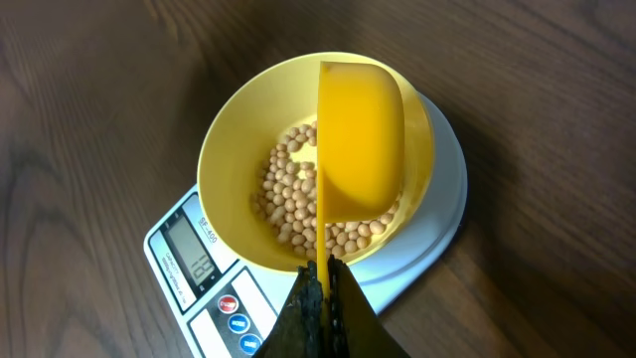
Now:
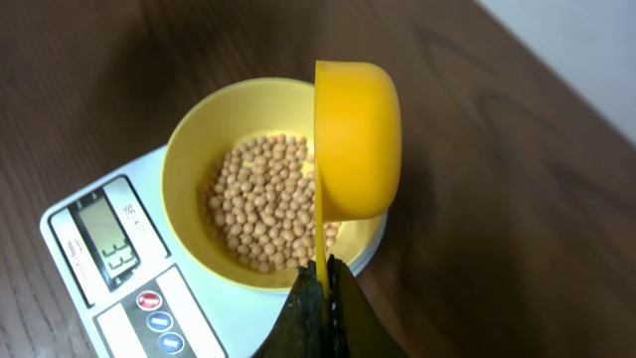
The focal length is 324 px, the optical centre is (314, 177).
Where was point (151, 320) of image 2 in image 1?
[231, 323]
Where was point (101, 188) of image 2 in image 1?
[181, 207]
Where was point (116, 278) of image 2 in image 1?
[200, 286]
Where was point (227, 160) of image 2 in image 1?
[273, 156]
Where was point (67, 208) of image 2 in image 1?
[159, 229]
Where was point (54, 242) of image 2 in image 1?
[153, 259]
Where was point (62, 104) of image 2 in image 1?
[153, 147]
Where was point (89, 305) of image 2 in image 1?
[183, 312]
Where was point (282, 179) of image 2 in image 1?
hidden
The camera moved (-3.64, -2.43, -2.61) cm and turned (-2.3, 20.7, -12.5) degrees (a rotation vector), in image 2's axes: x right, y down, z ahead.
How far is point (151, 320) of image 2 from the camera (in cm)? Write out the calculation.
Match in image 1: (231, 323)
Lens distortion: small
With the camera's turn undone = (231, 323) rotated by (2.3, -20.7, 12.5) degrees = (54, 296)
Parallax in x = 54 - 151 = -97 px
Pixels from centre = 54 - 314 = -260 px
Depth = (focal length · move right - pixels from centre · move ahead) / parallax = (324 · (-3.64) - (-260) · (-2.61)) / (-97) = (-1179.36 - 678.6) / (-97) = -1857.96 / (-97) = 19.2 cm
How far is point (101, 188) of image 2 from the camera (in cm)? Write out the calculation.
Match in image 1: (181, 207)
Lens distortion: small
With the camera's turn undone = (181, 207) rotated by (2.3, -20.7, 12.5) degrees = (10, 148)
Parallax in x = 10 - 101 = -91 px
Pixels from centre = 10 - 314 = -304 px
Depth = (focal length · move right - pixels from centre · move ahead) / parallax = (324 · (-3.64) - (-304) · (-2.61)) / (-91) = (-1179.36 - 793.44) / (-91) = -1972.8 / (-91) = 21.7 cm
